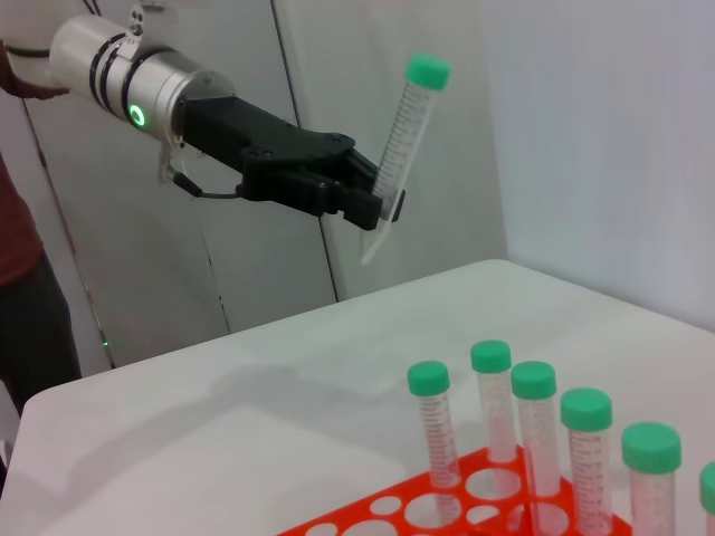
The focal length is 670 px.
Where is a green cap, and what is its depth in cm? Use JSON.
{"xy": [651, 443], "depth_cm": 25.8}
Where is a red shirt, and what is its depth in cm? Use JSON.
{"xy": [20, 245], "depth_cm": 122.1}
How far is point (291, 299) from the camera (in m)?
2.458
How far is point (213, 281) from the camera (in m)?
2.328
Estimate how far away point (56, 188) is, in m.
2.071
